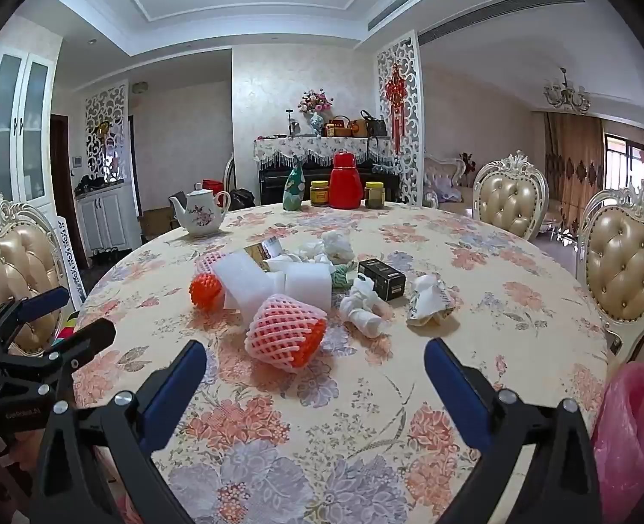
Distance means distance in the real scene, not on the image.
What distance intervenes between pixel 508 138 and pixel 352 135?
10.862ft

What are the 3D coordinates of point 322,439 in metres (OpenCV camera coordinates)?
(0.001, 0.157, 0.194)

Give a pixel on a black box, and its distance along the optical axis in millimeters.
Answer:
(382, 273), 422 millimeters

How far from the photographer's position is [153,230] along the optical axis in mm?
3569

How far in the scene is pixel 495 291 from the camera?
429 mm

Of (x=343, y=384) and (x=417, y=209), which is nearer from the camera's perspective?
(x=343, y=384)

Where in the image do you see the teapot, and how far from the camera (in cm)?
[200, 217], 75.1 cm

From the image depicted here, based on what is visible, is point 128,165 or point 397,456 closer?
point 397,456

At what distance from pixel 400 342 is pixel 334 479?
20.0cm

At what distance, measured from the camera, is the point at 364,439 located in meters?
0.194

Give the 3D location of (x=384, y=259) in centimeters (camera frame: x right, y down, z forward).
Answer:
(14.1, -0.6, 58.4)

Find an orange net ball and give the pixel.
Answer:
(205, 290)

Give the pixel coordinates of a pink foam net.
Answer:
(284, 328)

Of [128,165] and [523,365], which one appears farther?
[128,165]

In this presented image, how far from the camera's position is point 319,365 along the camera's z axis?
28.8 cm

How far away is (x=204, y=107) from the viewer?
331.3 centimetres

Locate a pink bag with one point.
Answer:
(629, 440)

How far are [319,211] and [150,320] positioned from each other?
0.818 m

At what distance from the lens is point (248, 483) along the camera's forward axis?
0.488 feet

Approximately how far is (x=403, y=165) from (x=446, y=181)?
3.122ft

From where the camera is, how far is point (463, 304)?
1.296ft

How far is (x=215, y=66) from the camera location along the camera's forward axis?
2720mm
